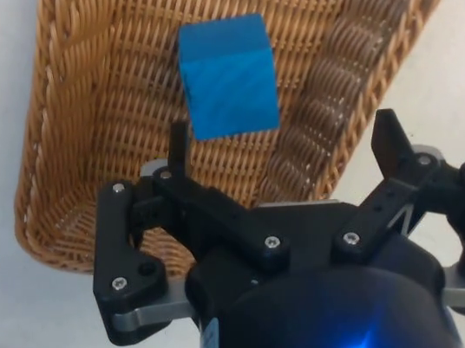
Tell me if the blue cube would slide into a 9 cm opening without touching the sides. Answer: Yes
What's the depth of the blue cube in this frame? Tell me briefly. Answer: Roughly 27 cm.
